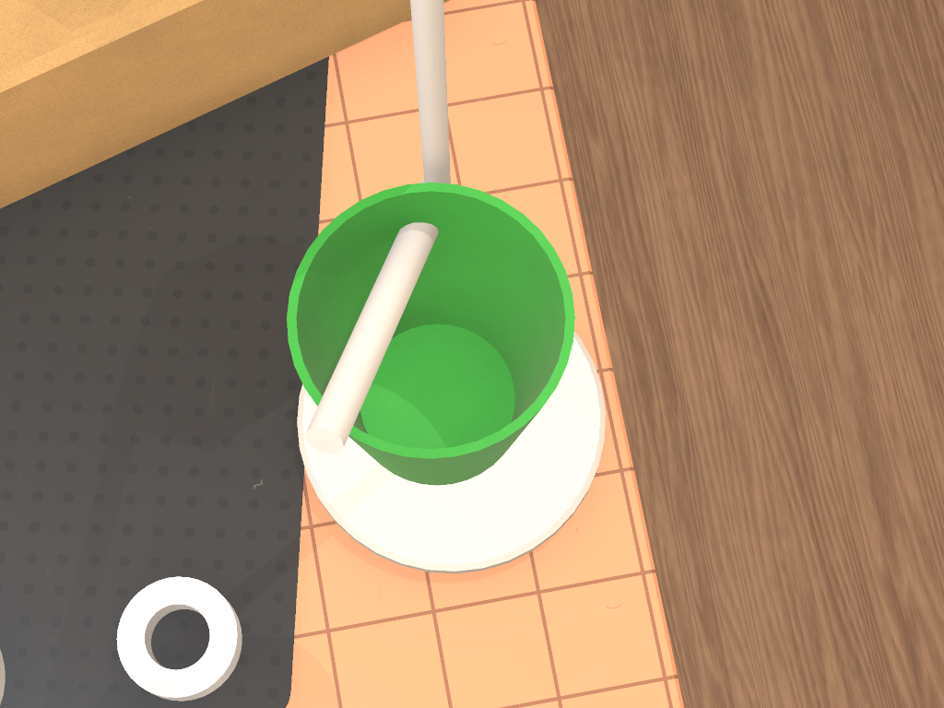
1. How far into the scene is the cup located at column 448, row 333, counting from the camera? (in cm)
68.0 cm
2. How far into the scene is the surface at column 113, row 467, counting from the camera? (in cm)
94.9 cm
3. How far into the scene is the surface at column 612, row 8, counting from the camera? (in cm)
201.2 cm
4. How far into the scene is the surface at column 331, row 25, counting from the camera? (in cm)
97.6 cm
